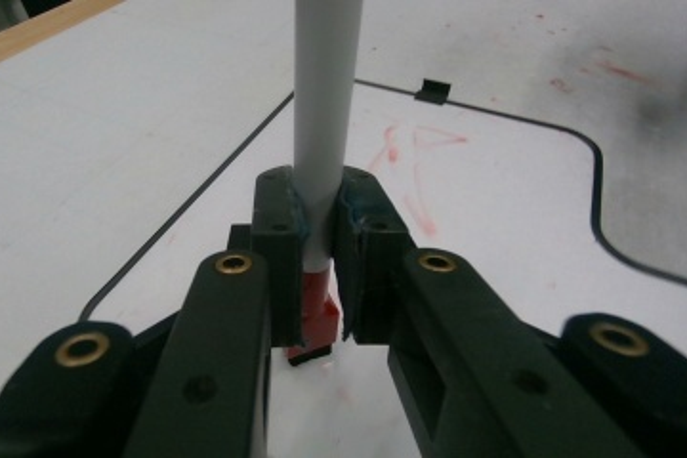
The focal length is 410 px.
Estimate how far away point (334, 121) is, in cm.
8.7
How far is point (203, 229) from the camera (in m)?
0.17
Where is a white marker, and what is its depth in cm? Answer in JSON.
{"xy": [327, 18], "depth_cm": 7.3}
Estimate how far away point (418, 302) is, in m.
0.07
